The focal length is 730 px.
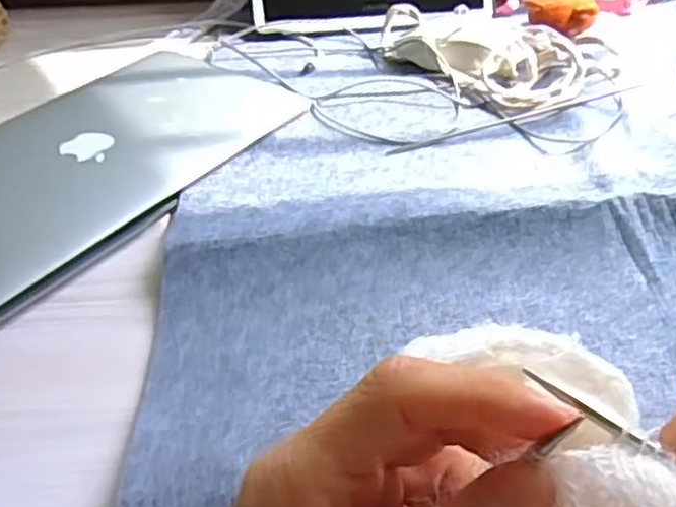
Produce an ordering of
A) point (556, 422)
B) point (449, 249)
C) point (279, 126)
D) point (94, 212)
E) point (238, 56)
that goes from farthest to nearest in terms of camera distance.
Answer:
point (238, 56) → point (279, 126) → point (94, 212) → point (449, 249) → point (556, 422)

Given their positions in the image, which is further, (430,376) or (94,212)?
(94,212)

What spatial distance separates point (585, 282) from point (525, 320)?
0.050 metres

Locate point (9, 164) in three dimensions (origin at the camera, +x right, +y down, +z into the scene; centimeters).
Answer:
(-23.7, -6.5, 57.3)

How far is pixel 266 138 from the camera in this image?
0.591 m

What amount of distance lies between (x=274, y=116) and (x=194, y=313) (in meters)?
0.216

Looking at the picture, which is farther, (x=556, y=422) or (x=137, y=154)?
(x=137, y=154)

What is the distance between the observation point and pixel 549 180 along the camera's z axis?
1.714 ft

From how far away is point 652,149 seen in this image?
0.539 metres

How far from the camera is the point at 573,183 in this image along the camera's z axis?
516 millimetres

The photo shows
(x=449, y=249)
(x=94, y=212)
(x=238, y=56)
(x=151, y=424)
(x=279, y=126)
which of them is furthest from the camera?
(x=238, y=56)

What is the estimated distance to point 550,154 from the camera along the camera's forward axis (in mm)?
544

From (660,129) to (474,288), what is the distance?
0.237 meters

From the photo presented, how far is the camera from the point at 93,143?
58.4cm

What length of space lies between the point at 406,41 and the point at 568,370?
41.4 cm

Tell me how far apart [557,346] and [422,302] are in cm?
12.6

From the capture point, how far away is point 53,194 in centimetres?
54.6

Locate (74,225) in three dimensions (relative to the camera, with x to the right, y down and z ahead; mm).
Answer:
(-176, -19, 525)

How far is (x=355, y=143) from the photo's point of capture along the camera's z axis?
0.585m

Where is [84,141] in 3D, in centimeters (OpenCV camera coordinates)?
(-19.0, -8.5, 58.8)

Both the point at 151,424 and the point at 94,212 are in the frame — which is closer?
the point at 151,424

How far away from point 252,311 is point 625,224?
0.245m

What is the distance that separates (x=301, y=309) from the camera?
45.1 centimetres
